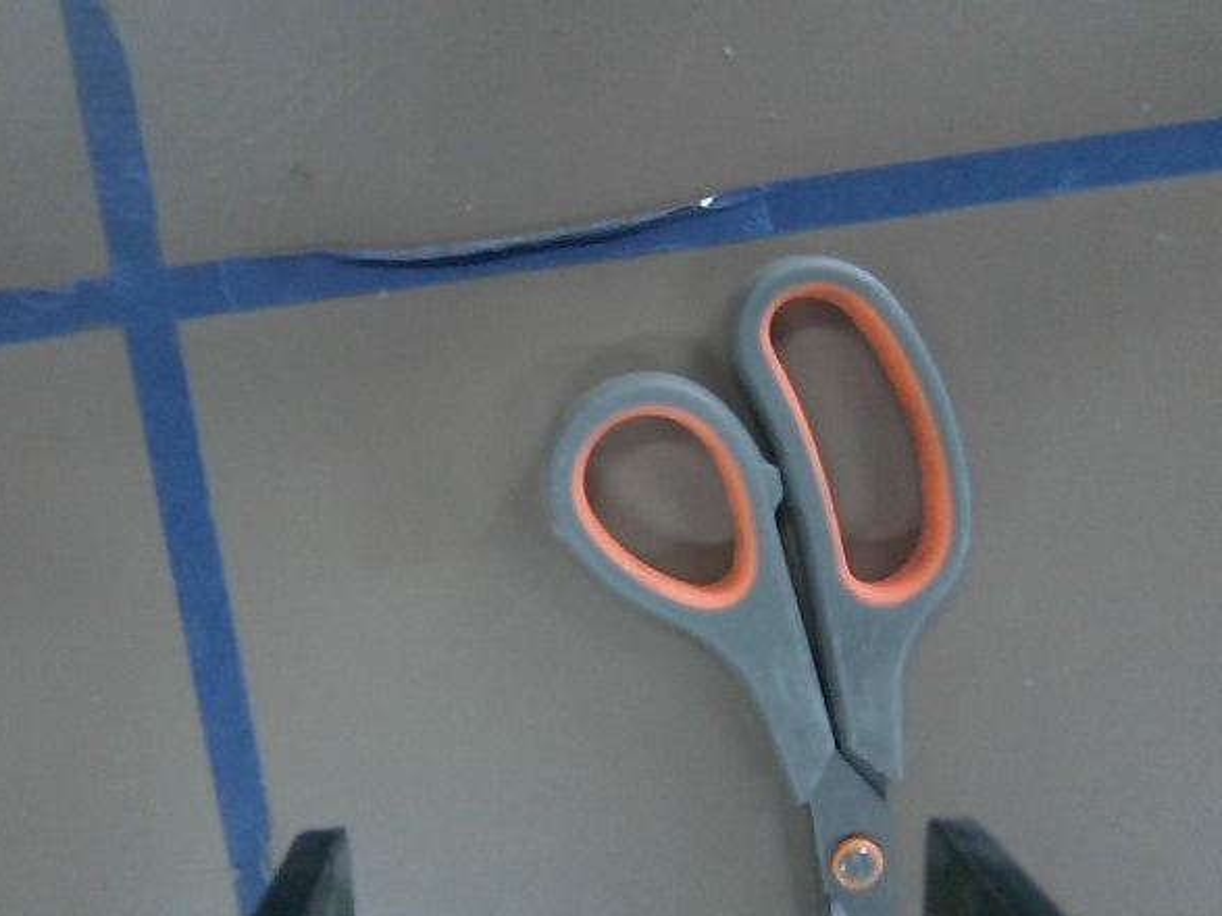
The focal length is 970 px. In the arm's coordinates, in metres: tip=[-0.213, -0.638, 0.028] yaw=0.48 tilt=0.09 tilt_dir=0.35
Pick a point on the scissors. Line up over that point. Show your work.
Scissors: pixel (817, 635)
Going straight down, the gripper lands at: (602, 761)
Gap right in the picture ≈ 0.042 m
Gap up in the picture ≈ 0.027 m
Picture right, in the arm's axes = (cos(yaw), sin(yaw)) = (cos(0.48), sin(0.48)) = (0.887, 0.462)
Picture up, in the arm's axes = (-sin(yaw), cos(yaw)) = (-0.462, 0.887)
Move = gap right × picture right + gap up × picture up = 0.042 × (0.887, 0.462) + 0.027 × (-0.462, 0.887) = (0.025, 0.043) m
Goal = tip + move = (-0.213, -0.638) + (0.025, 0.043) = (-0.188, -0.595) m
Length of the move = √(0.025² + 0.043²) = 0.050 m
Lined up already (within 0.02 m)? 0.050 ≥ 0.02, so no
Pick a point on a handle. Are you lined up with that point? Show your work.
Handle: pixel (869, 619)
Going straight down, the gripper lands at: (602, 761)
Gap right in the picture ≈ 0.051 m
Gap up in the picture ≈ 0.030 m
Picture right, in the arm's axes = (cos(yaw), sin(yaw)) = (cos(0.48), sin(0.48)) = (0.887, 0.462)
Picture up, in the arm's axes = (-sin(yaw), cos(yaw)) = (-0.462, 0.887)
Move = gap right × picture right + gap up × picture up = 0.051 × (0.887, 0.462) + 0.030 × (-0.462, 0.887) = (0.031, 0.050) m
Goal = tip + move = (-0.213, -0.638) + (0.031, 0.050) = (-0.182, -0.588) m
Length of the move = √(0.031² + 0.050²) = 0.059 m
Lined up (within 0.02 m)? 0.059 ≥ 0.02, so no
